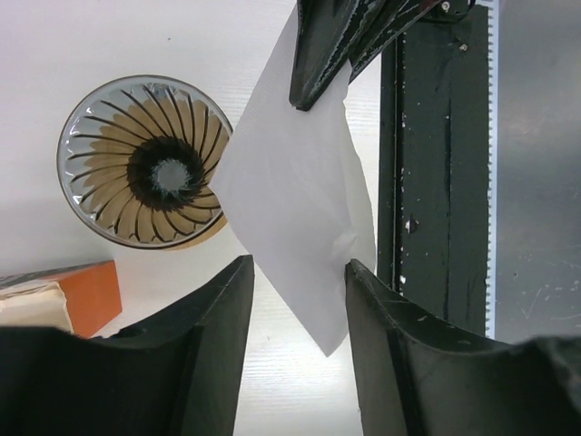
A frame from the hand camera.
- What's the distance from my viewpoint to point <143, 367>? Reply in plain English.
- Around 4.9 cm.
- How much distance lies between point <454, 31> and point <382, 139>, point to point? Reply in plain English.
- About 16.3 cm, straight-line.
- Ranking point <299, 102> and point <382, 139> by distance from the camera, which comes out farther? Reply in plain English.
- Point <382, 139> is deeper.
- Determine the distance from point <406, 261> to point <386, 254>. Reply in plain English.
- Estimated: 2.5 cm.
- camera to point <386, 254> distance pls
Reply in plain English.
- I'd say 42.3 cm.
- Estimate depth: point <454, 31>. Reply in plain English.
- Roughly 43.0 cm.
